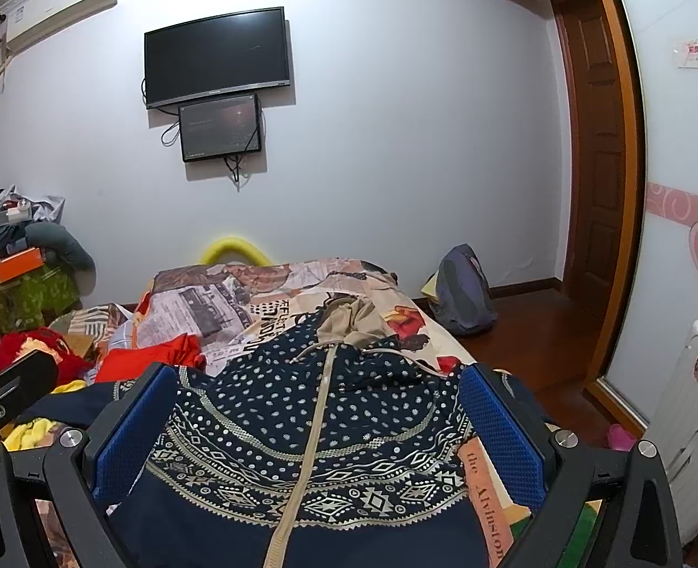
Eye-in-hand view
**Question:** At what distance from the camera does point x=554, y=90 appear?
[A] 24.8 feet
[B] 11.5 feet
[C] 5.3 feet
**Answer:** [C] 5.3 feet

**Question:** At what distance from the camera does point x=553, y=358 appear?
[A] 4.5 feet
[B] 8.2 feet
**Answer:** [A] 4.5 feet

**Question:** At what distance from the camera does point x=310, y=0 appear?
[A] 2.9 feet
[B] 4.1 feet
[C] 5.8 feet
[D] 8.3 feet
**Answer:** [B] 4.1 feet

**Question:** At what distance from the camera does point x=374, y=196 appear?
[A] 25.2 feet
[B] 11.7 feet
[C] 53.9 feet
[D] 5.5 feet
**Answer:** [D] 5.5 feet

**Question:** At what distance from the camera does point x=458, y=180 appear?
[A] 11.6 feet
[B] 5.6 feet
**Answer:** [B] 5.6 feet

